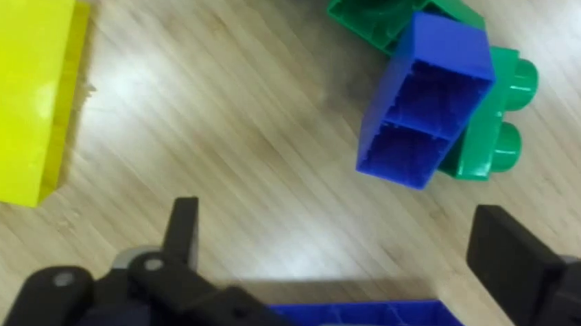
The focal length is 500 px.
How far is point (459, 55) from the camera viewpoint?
0.630 ft

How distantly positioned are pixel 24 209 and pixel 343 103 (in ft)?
0.573

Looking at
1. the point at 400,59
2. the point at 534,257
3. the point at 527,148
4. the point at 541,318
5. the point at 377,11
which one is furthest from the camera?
the point at 527,148

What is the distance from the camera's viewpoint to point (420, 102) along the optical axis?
0.714 ft

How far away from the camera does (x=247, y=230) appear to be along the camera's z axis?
27.2cm

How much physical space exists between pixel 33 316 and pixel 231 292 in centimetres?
3.7

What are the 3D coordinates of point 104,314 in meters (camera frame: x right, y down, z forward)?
(-0.040, 0.033, 0.106)

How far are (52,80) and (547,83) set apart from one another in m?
0.248

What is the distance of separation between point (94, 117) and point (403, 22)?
0.154 meters

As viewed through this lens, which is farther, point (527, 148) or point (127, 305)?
point (527, 148)

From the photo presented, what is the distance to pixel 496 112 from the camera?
0.241 metres

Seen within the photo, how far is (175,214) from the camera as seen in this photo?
138 millimetres

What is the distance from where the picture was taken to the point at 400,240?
287 millimetres

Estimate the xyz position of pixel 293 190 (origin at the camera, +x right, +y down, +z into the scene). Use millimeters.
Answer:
(1, 15, 271)

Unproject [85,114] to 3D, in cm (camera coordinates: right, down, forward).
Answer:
(-10.3, -2.4, 24.4)

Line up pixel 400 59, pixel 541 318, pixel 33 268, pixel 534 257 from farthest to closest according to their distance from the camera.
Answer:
1. pixel 33 268
2. pixel 400 59
3. pixel 534 257
4. pixel 541 318

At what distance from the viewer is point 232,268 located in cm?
27.6

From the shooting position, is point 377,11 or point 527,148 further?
point 527,148

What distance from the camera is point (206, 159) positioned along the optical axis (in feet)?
0.851

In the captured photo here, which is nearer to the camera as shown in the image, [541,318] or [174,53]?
[541,318]

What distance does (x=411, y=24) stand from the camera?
206 millimetres

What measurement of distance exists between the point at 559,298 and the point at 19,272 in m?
0.252

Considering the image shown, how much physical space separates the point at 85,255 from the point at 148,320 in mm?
171
